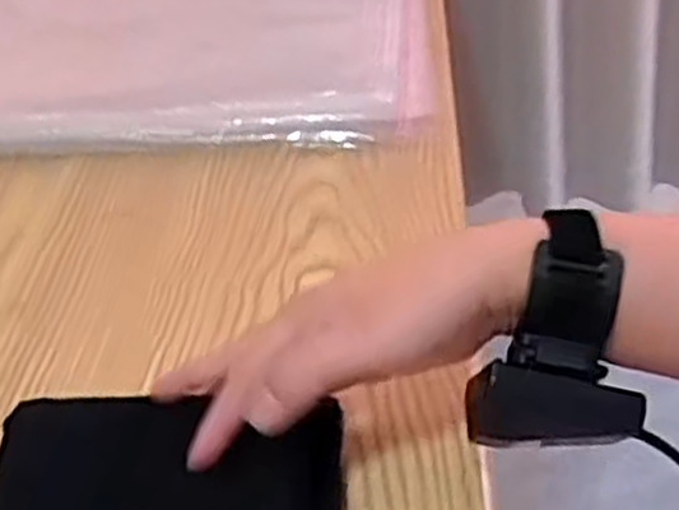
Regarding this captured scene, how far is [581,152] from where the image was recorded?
1.520m

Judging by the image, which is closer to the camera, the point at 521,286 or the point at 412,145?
the point at 521,286

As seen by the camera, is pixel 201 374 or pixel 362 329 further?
pixel 201 374

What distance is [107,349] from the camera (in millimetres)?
515

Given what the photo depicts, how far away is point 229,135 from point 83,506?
0.321 m

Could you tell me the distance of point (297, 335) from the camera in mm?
380

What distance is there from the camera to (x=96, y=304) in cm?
54.1

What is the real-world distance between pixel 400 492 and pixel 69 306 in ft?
0.737

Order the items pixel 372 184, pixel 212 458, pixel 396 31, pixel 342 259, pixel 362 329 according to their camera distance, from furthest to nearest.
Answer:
pixel 396 31, pixel 372 184, pixel 342 259, pixel 212 458, pixel 362 329

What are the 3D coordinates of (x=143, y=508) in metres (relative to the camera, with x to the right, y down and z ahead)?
(-0.079, 0.103, 0.407)

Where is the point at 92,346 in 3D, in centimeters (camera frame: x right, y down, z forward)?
(-12.8, 4.7, 51.8)

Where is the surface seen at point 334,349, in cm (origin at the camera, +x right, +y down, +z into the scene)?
(-0.2, 3.6, 37.1)

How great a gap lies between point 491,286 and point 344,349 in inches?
2.48

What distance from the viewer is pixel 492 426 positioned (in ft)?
1.281

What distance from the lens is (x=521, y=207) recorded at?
1571 mm

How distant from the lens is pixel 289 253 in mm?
569

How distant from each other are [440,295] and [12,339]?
0.869 ft

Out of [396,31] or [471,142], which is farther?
[471,142]

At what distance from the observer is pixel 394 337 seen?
372 mm

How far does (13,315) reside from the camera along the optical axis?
1.788 feet

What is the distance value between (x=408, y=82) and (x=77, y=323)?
311mm

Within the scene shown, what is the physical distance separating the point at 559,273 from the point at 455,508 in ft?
0.368

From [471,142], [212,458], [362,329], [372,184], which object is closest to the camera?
[362,329]
